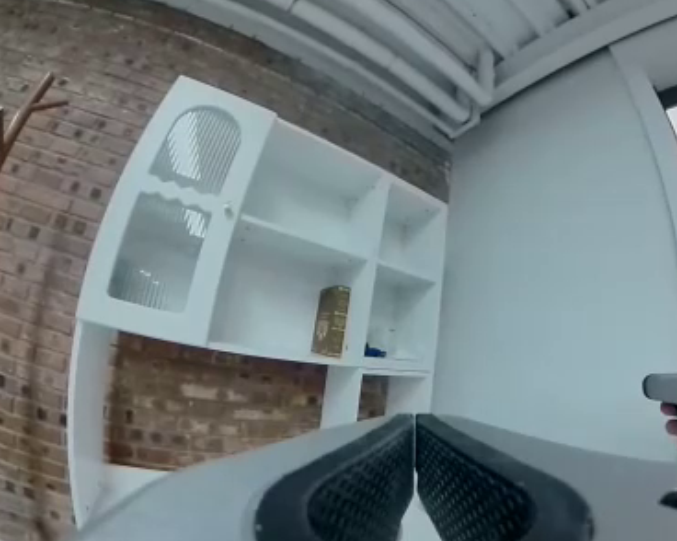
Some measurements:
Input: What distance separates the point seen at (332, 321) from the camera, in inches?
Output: 33.9 inches
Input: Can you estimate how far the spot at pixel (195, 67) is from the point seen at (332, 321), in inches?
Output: 45.8 inches
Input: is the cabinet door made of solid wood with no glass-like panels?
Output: no, it has ribbed see-through panels.
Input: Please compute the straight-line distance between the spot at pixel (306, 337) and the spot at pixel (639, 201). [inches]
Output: 50.3 inches
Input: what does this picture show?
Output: it's a tilted wide-angle view from a gripper looking at a mostly empty white shelf unit against a brick wall.
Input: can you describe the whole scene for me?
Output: a white shelving unit with a ribbed-glass door stands against a brick wall, with a brown and gold box-like item and a small dark blue thing on its shelves. white pipes run along the ceiling and there's a plain pale wall to the right. the dark textured gripper fingers poke in at the bottom over a pale surface.
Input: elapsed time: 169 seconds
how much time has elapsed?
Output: 169 seconds
